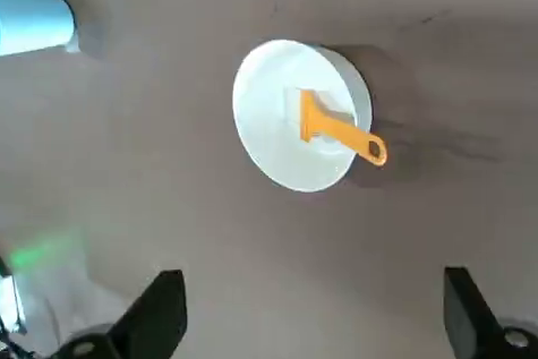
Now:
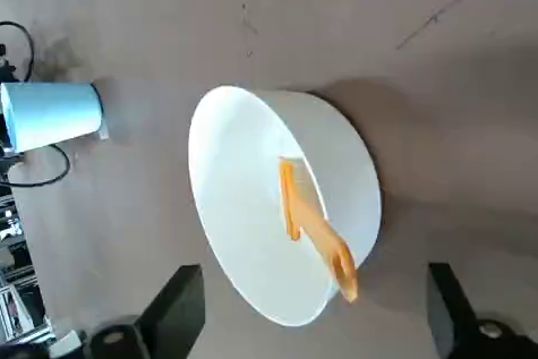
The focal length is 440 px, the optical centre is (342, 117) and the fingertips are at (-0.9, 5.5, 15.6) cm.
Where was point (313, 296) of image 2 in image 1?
[323, 176]
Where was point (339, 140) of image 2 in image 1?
[357, 83]
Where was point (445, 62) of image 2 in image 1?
[429, 46]
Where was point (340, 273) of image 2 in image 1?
[373, 154]
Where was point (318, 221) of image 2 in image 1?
[348, 126]
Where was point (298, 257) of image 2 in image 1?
[308, 152]
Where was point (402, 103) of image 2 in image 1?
[397, 65]
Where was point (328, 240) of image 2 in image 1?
[364, 137]
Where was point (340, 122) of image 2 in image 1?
[355, 72]
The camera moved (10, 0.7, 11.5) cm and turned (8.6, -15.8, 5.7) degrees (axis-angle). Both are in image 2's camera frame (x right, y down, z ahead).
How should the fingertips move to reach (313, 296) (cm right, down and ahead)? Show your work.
Same point in image 1: (323, 176)
Lens distortion: small
Corrected for the turn = (323, 176) rotated by (-8.6, 15.8, -5.7) degrees = (458, 244)
Parallax in x = 458 - 313 = 145 px
Pixels from centre = 458 - 342 = 116 px
Depth = (focal length * move right - pixels from centre * move ahead) / parallax = (440 * 10 - 116 * 11.5) / 145 = (4400 - 1334) / 145 = 3066 / 145 = 21.1 cm
Right of the camera = (x - centre x) * depth / focal length = (313 - 342) * 21.1 / 440 = -1.4 cm
Down from the camera = (y - centre y) * depth / focal length = (296 - 117) * 21.1 / 440 = 8.6 cm
From the fingertips = (right, down, depth) - fingertips = (-1.4, 8.6, 21.1) - (-0.9, 5.5, 15.6) = (-0.5, 3.1, 5.5) cm
Between the fingers? no
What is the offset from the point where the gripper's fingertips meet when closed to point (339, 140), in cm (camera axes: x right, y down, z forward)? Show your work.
Same point in image 1: (357, 83)
Lens distortion: small
Corrected for the turn = (357, 83) rotated by (-8.6, 15.8, -5.7) degrees = (483, 142)
Parallax in x = 483 - 339 = 144 px
Pixels from centre = 483 - 342 = 141 px
Depth = (focal length * move right - pixels from centre * move ahead) / parallax = (440 * 10 - 141 * 11.5) / 144 = (4400 - 1621.5) / 144 = 2778.5 / 144 = 19.3 cm
Right of the camera = (x - centre x) * depth / focal length = (339 - 342) * 19.3 / 440 = -0.1 cm
Down from the camera = (y - centre y) * depth / focal length = (140 - 117) * 19.3 / 440 = 1.0 cm
From the fingertips = (right, down, depth) - fingertips = (-0.1, 1.0, 19.3) - (-0.9, 5.5, 15.6) = (0.8, -4.5, 3.7) cm
Between the fingers? no
